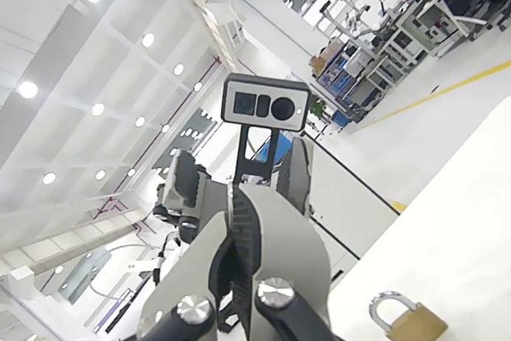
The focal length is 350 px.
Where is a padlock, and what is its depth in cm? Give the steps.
Position in the image: (409, 325)
Edges: (389, 339), (418, 303)
Apparent size = √((418 - 389)² + (339 - 303)²) = 46 px
Physical size ≈ 4.2 cm
Depth = focal length · physical size / apparent size = 350 · 4.2 / 46 = 32.0 cm
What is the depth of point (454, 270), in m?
0.348
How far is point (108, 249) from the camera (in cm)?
622.1
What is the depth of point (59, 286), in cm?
597.9
